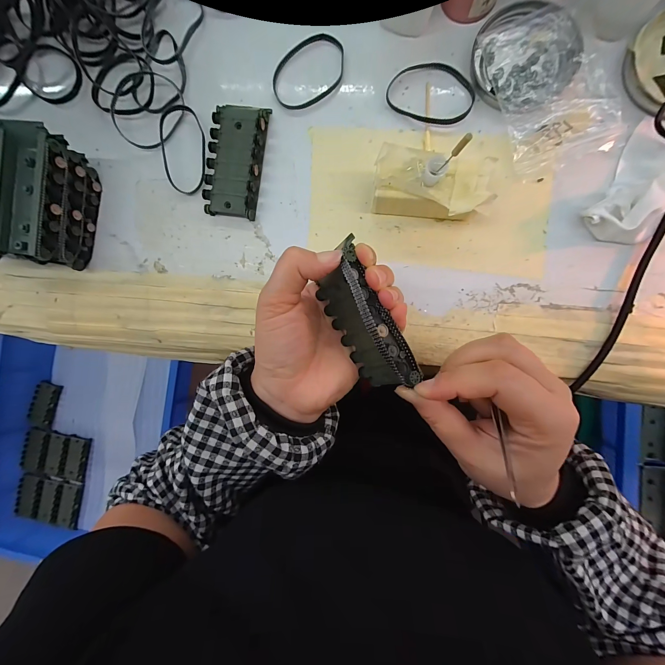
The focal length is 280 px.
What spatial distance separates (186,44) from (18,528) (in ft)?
2.90

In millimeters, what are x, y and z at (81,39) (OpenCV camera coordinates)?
(-225, -263, 255)

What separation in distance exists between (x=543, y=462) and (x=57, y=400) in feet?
2.64

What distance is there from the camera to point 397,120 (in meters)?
0.24

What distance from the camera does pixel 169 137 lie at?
248mm

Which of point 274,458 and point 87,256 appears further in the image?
point 87,256

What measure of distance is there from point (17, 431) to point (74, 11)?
0.71 m

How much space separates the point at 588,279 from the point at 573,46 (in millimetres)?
176

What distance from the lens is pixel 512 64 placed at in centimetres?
22.4

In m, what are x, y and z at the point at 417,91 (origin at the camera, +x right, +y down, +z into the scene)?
(0.071, -0.201, 0.237)

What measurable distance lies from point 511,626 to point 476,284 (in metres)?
0.30

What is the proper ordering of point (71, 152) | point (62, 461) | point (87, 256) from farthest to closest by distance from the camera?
1. point (62, 461)
2. point (87, 256)
3. point (71, 152)

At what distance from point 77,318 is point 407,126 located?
33.9 centimetres

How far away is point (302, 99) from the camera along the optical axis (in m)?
0.25

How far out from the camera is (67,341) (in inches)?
10.74

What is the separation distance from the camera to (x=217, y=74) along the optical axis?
0.819 ft

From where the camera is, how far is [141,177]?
0.26 metres

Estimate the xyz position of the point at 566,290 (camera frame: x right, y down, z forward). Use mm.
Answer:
(189, -34, 230)

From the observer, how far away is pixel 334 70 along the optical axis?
0.24m

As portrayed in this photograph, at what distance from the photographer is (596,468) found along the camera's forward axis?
19.1 centimetres

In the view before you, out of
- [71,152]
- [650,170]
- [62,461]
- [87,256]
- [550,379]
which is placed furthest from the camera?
[62,461]

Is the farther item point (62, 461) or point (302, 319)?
point (62, 461)

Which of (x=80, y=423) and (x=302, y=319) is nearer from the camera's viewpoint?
(x=302, y=319)
